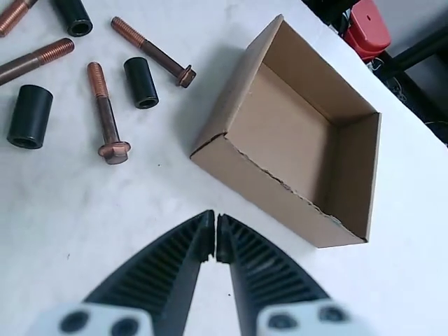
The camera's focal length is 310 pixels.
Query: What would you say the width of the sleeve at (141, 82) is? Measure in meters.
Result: 0.016 m.
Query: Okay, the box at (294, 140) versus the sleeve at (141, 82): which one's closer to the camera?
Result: The sleeve.
